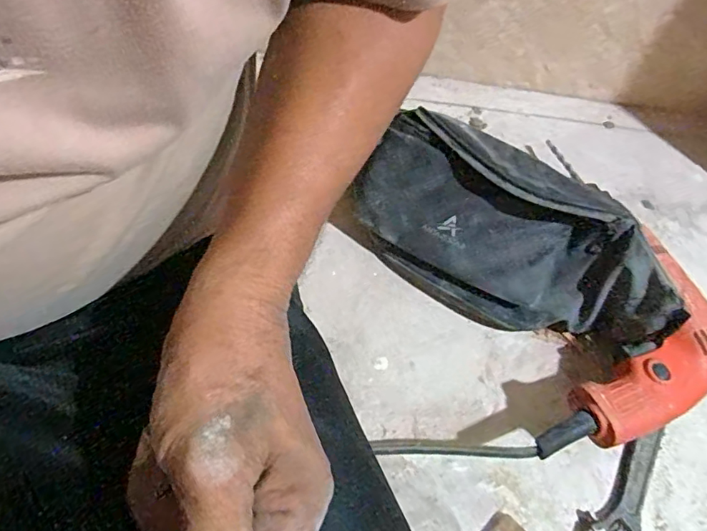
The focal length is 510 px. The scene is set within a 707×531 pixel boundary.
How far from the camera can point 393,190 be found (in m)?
0.48

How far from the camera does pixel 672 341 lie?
429 millimetres

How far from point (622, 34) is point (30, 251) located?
605mm

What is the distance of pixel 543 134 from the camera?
601 millimetres

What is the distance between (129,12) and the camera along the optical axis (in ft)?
0.53

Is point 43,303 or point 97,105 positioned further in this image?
point 43,303

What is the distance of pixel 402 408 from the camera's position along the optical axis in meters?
0.45

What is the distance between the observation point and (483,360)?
475mm

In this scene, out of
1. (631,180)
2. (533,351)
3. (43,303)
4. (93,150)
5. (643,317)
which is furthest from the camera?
(631,180)

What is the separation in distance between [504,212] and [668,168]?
0.29 m

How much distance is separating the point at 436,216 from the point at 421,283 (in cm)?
6.8

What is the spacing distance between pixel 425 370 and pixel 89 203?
32.2 centimetres

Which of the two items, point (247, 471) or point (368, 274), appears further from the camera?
point (368, 274)

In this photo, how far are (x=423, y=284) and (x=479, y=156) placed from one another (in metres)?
0.13

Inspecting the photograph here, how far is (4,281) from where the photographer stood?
23.9 centimetres

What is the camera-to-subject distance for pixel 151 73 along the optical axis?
0.610 ft

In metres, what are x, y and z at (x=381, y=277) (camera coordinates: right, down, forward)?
(0.027, 0.010, 0.512)

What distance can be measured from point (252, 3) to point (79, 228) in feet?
0.45

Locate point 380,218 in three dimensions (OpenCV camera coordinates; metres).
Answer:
(0.026, -0.047, 0.491)

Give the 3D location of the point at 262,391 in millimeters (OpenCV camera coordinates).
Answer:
(-36, 49, 210)

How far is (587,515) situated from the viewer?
1.364 feet

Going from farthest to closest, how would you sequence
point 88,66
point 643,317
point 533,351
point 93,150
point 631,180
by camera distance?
point 631,180 → point 533,351 → point 643,317 → point 93,150 → point 88,66

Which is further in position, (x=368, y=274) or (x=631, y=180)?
(x=631, y=180)
